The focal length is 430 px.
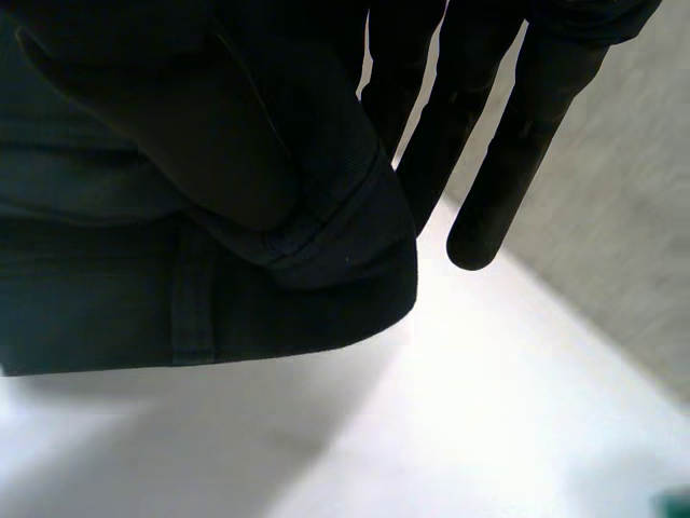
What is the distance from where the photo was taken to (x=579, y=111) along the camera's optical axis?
54.6 cm

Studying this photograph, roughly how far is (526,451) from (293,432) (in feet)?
0.609

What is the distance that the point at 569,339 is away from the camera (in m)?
0.515

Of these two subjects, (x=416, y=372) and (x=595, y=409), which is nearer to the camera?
(x=416, y=372)

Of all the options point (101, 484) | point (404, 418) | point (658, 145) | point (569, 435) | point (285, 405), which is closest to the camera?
point (101, 484)

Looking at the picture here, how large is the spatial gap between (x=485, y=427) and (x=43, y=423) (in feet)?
0.848

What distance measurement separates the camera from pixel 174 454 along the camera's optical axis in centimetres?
17.2

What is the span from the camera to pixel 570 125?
21.81 inches

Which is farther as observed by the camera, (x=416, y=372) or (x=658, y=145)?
(x=658, y=145)

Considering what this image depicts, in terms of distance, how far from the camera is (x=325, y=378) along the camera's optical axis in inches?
9.71

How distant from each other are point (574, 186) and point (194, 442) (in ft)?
1.862

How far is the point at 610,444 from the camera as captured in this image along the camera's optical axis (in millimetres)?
374

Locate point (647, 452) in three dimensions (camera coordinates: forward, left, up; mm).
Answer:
(402, -293, -189)

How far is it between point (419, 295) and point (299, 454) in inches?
8.19

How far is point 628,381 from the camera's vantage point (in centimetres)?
52.1

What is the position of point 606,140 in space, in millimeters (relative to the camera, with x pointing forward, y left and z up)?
(539, -339, 147)

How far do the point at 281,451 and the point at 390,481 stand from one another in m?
0.062

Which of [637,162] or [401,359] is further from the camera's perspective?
[637,162]

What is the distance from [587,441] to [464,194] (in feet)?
1.258

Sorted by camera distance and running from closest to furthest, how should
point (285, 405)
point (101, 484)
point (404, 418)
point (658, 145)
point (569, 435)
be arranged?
1. point (101, 484)
2. point (285, 405)
3. point (404, 418)
4. point (569, 435)
5. point (658, 145)

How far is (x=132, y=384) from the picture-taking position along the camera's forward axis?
7.27 inches

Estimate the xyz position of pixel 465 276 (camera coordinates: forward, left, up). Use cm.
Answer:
(47.3, -13.8, -2.4)

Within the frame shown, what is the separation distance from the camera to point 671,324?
0.547 m
